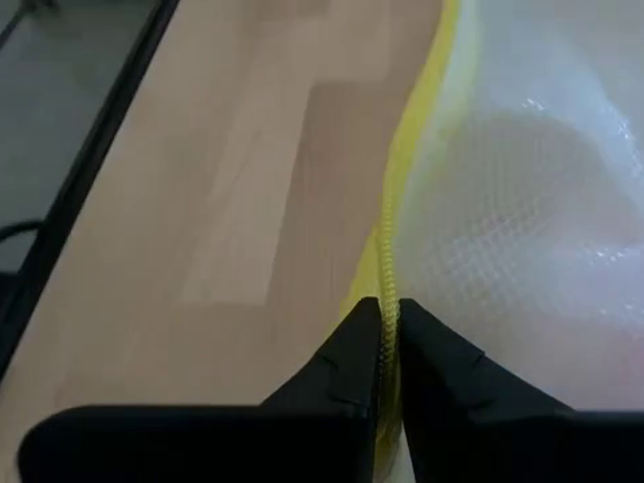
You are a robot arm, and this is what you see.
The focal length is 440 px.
**Question:** Tell which is farther away: the point at (486,389) or the point at (192,136).
**Answer:** the point at (192,136)

**Question:** Which is at less depth: the point at (505,134) or the point at (416,283)?
**Answer:** the point at (416,283)

**Question:** Using depth, how far is the point at (416,283) from the point at (365,205)?
**Answer:** about 5.5 cm

